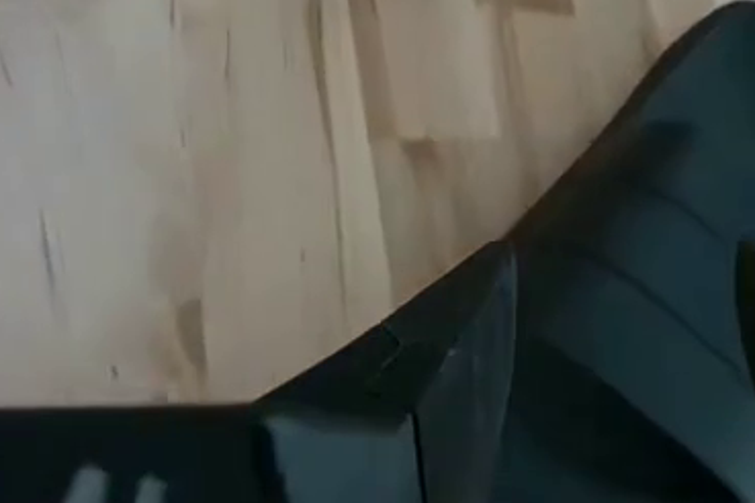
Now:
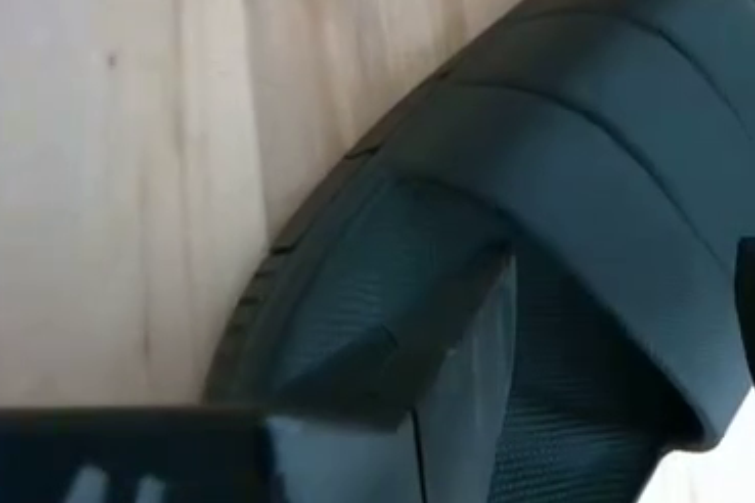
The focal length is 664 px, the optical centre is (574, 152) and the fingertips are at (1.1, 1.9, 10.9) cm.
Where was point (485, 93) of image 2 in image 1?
[539, 248]
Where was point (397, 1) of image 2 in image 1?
[484, 173]
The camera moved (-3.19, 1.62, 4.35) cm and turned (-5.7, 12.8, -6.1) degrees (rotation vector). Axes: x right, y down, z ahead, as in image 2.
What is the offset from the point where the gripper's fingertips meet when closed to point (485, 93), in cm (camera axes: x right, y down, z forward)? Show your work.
Same point in image 1: (539, 248)
Lens distortion: small
With the camera's turn undone = (539, 248) rotated by (5.7, -12.8, 6.1) degrees = (380, 171)
Disparity in x = 380 - 485 = -105 px
Pixels from centre = 380 - 574 = -194 px
Depth = (focal length * move right - pixels from centre * move ahead) / disparity = (664 * (-3.19) - (-194) * 4.35) / (-105) = (-2118.16 - (-843.9)) / (-105) = -1274.26 / (-105) = 12.1 cm
Right of the camera = (x - centre x) * depth / focal length = (485 - 574) * 12.1 / 664 = -1.6 cm
Down from the camera = (y - centre y) * depth / focal length = (93 - 152) * 12.1 / 664 = -1.1 cm
From the fingertips = (right, down, depth) - fingertips = (-1.6, -1.1, 12.1) - (1.1, 1.9, 10.9) = (-2.7, -3.0, 1.2) cm
Between the fingers? no
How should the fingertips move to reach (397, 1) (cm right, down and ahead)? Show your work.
Same point in image 1: (484, 173)
Lens distortion: small
With the camera's turn undone = (484, 173) rotated by (5.7, -12.8, 6.1) degrees = (327, 87)
Disparity in y = 87 - 1 = 86 px
Pixels from centre = 87 - 152 = -65 px
Depth = (focal length * move down - pixels from centre * move ahead) / disparity = (664 * 1.62 - (-65) * 4.35) / 86 = (1075.68 - (-282.75)) / 86 = 1358.43 / 86 = 15.8 cm
Right of the camera = (x - centre x) * depth / focal length = (397 - 574) * 15.8 / 664 = -4.2 cm
Down from the camera = (y - centre y) * depth / focal length = (1 - 152) * 15.8 / 664 = -3.6 cm
From the fingertips = (right, down, depth) - fingertips = (-4.2, -3.6, 15.8) - (1.1, 1.9, 10.9) = (-5.3, -5.5, 4.9) cm
Between the fingers? no
